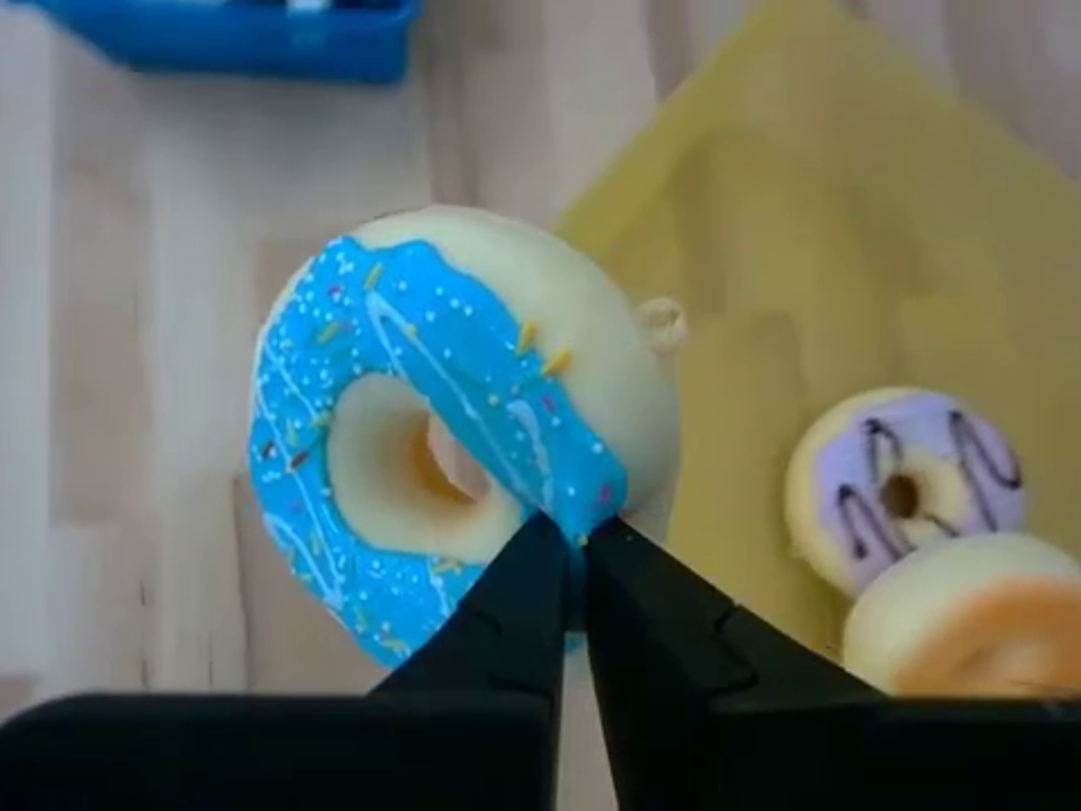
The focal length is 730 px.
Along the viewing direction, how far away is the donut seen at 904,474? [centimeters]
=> I'd estimate 26.5 centimeters.
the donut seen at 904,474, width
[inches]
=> My estimate is 2.2 inches.
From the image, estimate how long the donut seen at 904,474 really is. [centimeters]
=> 8.0 centimeters, roughly.
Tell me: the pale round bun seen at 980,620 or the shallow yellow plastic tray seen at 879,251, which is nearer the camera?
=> The nearer one is the pale round bun.
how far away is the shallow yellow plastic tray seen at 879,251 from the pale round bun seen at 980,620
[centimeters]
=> My estimate is 15.1 centimeters.
